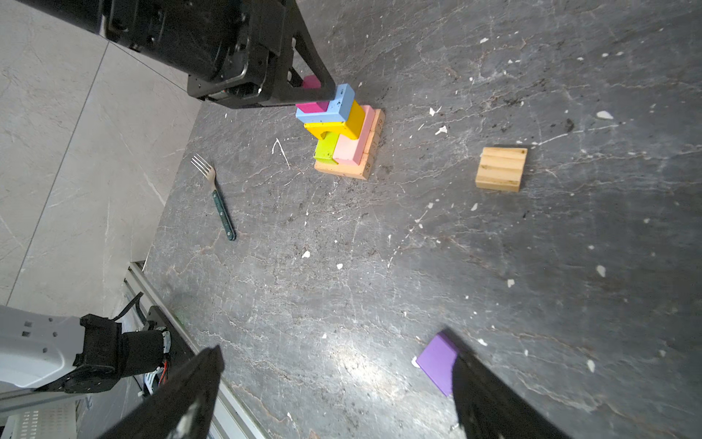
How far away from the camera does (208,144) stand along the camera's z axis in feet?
1.748

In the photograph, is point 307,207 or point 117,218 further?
point 117,218

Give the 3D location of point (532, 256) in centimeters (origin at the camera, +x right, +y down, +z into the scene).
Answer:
(14.6, 2.6, 18.2)

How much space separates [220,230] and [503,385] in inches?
17.23

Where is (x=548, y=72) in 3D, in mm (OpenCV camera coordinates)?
(175, -114, 202)

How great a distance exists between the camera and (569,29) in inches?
7.89

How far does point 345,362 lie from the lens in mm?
245

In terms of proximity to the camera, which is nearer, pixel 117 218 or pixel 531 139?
pixel 531 139

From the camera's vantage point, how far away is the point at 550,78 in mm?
200

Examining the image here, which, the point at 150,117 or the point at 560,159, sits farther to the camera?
the point at 150,117

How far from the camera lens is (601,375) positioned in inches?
5.93

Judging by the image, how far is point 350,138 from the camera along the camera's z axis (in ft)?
0.862

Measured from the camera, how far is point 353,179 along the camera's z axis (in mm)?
291

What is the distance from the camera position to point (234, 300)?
36.4cm

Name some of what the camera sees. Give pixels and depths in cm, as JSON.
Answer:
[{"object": "tan cube", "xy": [500, 169], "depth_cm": 19.4}, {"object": "tan base bars", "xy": [374, 143], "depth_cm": 27.4}, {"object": "purple block", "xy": [437, 361], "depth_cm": 18.8}, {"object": "tower", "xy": [355, 125], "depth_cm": 25.3}]

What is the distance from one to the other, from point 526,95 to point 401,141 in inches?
4.33

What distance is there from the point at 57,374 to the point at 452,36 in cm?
60.0

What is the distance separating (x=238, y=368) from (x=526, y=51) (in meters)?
0.454
